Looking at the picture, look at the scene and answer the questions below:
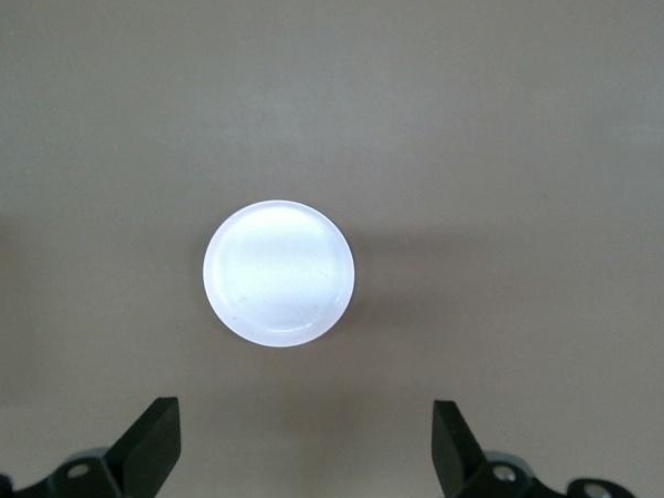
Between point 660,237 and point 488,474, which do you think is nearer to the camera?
point 488,474

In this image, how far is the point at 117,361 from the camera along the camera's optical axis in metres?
0.560

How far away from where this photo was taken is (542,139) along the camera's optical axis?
1.726ft

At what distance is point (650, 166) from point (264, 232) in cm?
49.1

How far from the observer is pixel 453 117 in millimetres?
520

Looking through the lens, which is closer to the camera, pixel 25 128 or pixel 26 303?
pixel 25 128

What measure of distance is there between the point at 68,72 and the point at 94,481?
0.538 m

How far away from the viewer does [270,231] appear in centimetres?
53.2

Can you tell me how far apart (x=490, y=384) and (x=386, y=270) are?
0.216 metres

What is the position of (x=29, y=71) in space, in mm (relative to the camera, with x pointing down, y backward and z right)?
(-205, -501, -350)

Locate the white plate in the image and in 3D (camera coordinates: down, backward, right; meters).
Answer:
(279, 270), at (0.027, -0.542, -0.066)

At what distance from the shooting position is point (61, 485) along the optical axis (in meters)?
0.102

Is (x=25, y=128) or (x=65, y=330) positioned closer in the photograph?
(x=25, y=128)

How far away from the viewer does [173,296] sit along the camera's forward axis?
1.798 feet

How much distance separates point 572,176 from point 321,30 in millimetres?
355

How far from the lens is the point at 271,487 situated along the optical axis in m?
0.592

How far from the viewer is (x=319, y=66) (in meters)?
0.507

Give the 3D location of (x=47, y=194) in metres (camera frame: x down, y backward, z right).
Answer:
(-0.066, -0.524, -0.345)
